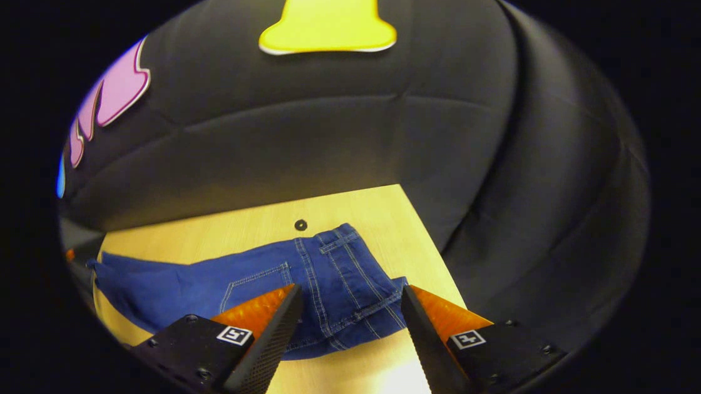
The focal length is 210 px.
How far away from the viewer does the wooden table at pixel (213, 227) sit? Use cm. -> Looks like 32 cm.
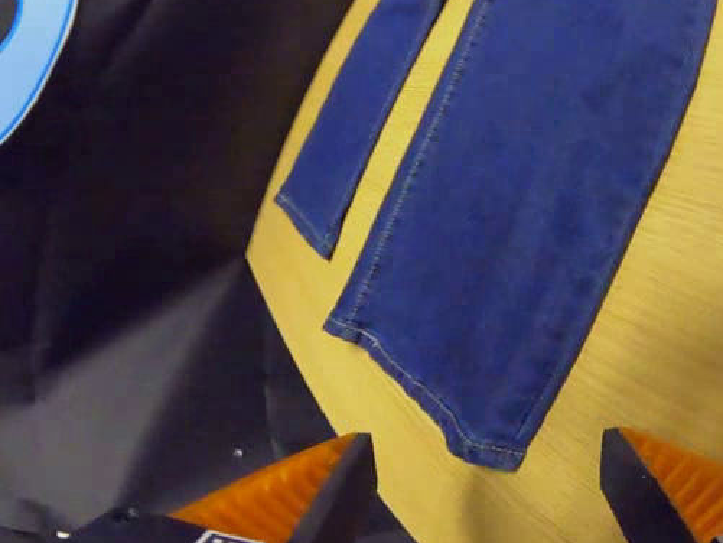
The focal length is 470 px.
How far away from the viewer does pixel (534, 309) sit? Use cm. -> Looks like 20 cm.
